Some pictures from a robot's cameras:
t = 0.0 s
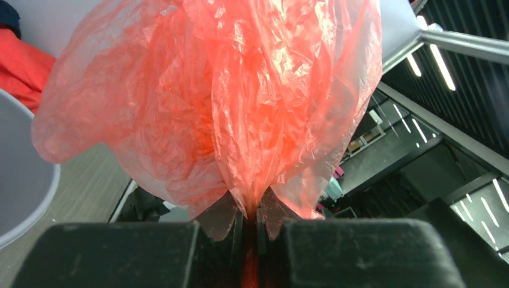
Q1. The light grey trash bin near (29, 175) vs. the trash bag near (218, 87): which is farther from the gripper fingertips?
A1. The light grey trash bin.

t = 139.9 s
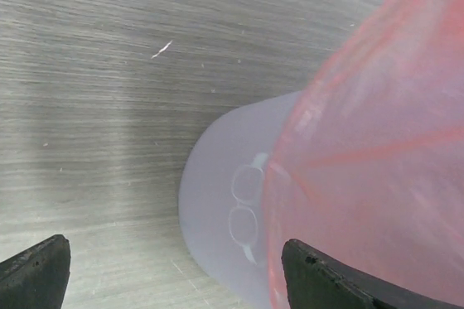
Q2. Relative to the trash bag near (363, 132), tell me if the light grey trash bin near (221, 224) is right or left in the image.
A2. Left.

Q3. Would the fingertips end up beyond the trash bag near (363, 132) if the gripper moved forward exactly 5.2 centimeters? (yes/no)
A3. Yes.

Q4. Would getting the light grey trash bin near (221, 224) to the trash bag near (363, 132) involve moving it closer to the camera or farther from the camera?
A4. Closer.

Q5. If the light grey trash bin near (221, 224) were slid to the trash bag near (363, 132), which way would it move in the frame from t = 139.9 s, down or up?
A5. Up.

